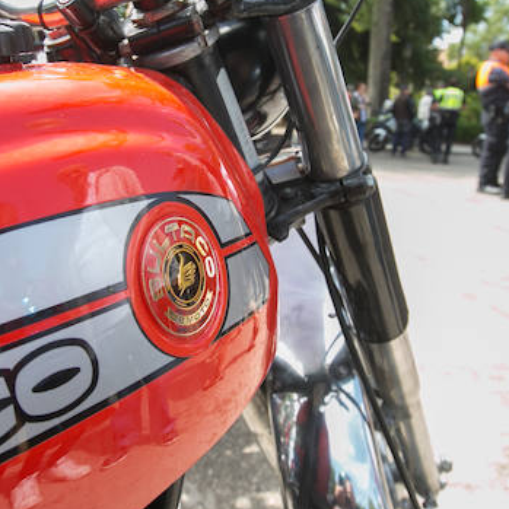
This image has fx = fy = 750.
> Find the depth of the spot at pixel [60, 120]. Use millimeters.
468 millimeters or so.
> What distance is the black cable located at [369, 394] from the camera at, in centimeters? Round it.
I'd say 82 centimeters.
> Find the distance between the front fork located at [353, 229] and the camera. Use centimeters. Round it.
About 73 centimeters from the camera.
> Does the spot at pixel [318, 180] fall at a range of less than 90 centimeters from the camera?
yes
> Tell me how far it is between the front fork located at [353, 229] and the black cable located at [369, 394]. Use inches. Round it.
Approximately 8 inches.
